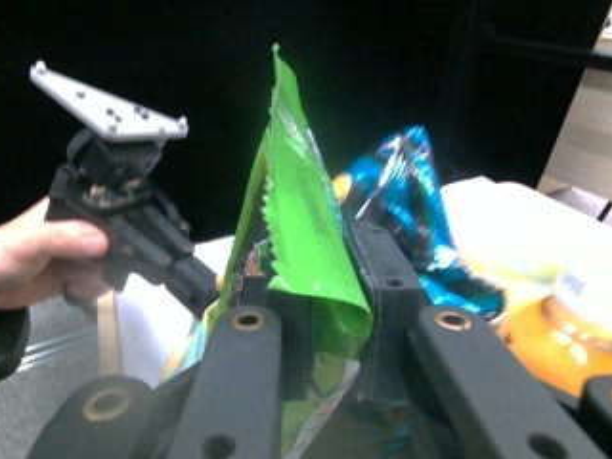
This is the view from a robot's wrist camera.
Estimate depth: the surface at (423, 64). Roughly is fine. 141 cm
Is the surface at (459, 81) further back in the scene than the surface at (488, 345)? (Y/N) Y
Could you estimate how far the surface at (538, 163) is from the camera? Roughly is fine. 128 cm
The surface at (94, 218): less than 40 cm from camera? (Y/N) Y
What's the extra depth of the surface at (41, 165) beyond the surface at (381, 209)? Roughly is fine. 79 cm
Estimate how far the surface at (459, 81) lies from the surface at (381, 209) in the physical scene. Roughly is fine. 136 cm
